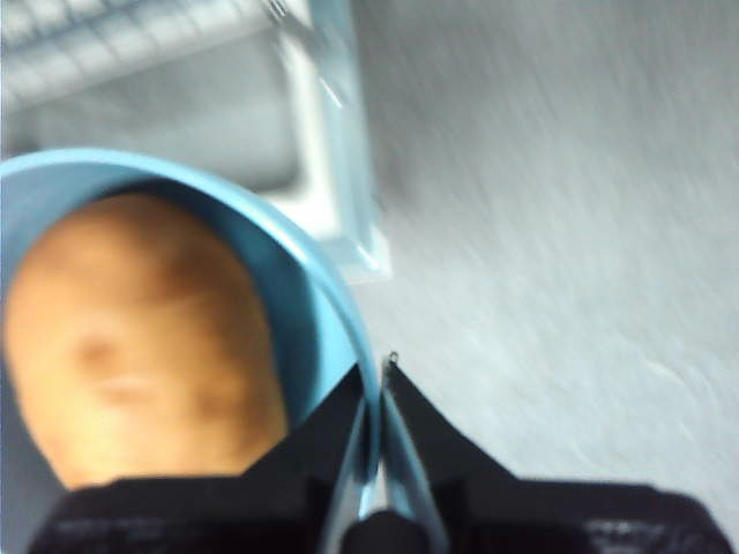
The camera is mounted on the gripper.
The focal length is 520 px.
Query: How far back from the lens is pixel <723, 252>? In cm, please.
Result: Its depth is about 24.0cm.
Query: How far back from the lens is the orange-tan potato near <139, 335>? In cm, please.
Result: Its depth is about 12.7cm.
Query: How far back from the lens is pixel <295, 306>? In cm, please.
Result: Its depth is about 15.3cm.
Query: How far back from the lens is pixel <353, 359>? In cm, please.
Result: Its depth is about 14.4cm.
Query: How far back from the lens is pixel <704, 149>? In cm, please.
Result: Its depth is about 23.9cm.
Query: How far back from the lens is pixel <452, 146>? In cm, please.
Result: Its depth is about 27.7cm.
